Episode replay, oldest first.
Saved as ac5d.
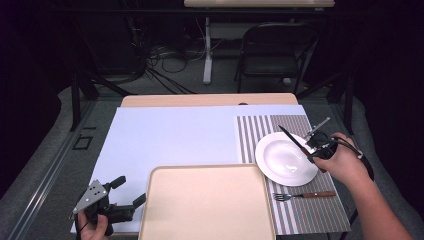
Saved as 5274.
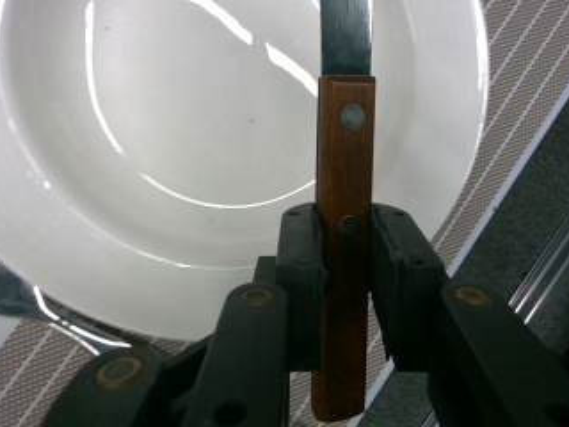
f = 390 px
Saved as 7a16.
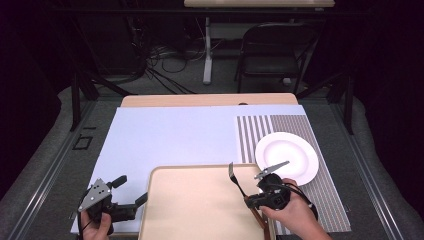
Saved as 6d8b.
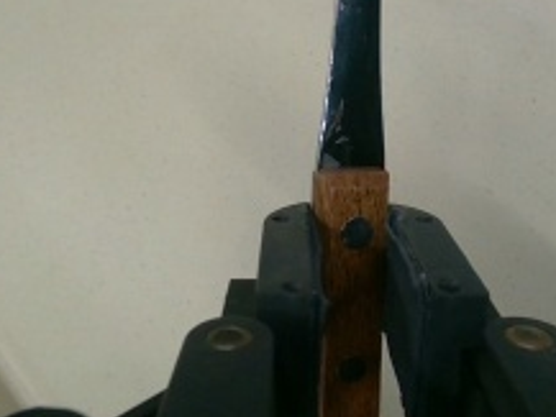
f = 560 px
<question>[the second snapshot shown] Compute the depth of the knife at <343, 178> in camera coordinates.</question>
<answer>Approx. 3.3 inches.</answer>
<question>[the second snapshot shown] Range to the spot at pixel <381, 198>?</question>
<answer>Approx. 6.1 inches.</answer>
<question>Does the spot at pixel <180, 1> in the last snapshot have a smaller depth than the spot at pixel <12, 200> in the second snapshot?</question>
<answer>No.</answer>
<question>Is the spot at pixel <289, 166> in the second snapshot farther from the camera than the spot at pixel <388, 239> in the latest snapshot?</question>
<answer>Yes.</answer>
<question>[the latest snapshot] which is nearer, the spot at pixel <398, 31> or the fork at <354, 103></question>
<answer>The fork at <354, 103>.</answer>
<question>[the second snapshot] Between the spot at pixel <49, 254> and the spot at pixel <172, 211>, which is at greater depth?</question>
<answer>The spot at pixel <172, 211>.</answer>
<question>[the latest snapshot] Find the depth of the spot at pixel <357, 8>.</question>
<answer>Approx. 3.3 inches.</answer>
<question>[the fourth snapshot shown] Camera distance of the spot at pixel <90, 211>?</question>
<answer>Approx. 7.8 inches.</answer>
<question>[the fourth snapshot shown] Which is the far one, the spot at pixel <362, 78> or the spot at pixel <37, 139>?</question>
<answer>The spot at pixel <37, 139>.</answer>
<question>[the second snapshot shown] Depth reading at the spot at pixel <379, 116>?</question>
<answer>Approx. 6.5 inches.</answer>
